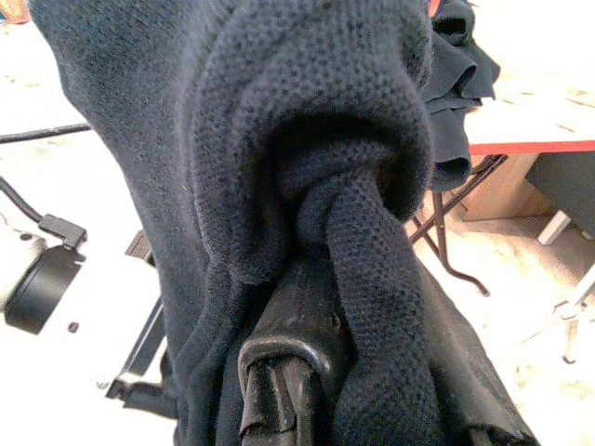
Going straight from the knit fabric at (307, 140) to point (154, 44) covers two inches.
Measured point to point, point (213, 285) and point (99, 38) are two inches apart.
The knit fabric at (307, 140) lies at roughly two inches from the camera.
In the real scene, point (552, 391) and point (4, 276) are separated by forty-six inches, point to point.
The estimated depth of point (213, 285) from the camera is three inches.
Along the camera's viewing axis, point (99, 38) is three inches out.
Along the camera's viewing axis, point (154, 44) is three inches out.
